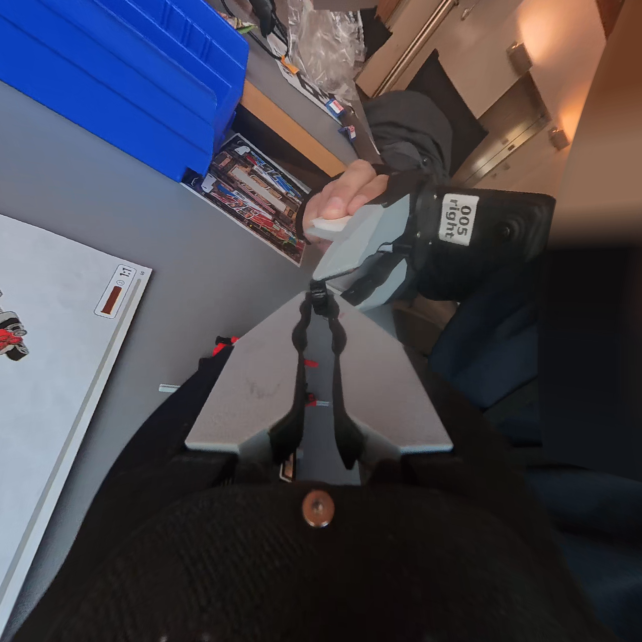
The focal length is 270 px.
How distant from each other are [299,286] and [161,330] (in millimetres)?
165

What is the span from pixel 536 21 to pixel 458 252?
19.648 feet

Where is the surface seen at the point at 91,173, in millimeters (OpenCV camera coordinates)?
(-191, -123, 224)

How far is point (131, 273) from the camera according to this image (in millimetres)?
202

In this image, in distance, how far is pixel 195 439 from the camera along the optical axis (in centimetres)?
6.5

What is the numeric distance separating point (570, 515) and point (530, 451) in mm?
53

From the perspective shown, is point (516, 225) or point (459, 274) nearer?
point (516, 225)

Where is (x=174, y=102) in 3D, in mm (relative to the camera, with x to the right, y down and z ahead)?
(-120, -180, 222)

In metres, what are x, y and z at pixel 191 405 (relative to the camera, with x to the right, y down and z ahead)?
(-0.036, 0.023, 0.074)

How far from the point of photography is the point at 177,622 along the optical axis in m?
0.04

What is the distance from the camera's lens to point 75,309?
0.17 meters

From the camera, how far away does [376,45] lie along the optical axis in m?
2.19

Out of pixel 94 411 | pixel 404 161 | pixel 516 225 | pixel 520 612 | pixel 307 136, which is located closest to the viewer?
pixel 520 612

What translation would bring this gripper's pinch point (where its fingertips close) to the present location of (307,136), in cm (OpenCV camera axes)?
(-2.0, -27.4, 26.9)

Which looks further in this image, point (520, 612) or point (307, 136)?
point (307, 136)

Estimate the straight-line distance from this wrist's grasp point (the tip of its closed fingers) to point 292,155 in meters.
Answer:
0.43

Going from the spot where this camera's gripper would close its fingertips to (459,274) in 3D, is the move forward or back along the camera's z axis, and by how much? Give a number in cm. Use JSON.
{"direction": "forward", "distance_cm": 21.9}

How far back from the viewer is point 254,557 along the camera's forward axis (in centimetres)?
4.4

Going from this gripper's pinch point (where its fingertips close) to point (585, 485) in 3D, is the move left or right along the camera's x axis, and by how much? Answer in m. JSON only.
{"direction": "right", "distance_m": 0.216}

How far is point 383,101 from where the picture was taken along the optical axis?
933 millimetres

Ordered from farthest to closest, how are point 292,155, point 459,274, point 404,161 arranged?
point 404,161, point 292,155, point 459,274

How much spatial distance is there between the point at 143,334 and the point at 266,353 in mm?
143

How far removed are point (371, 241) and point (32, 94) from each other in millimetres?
308

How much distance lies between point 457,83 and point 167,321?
5952 mm

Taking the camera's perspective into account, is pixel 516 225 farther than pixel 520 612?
Yes

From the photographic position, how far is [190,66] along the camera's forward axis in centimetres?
34.6

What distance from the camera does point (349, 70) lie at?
60.8 cm
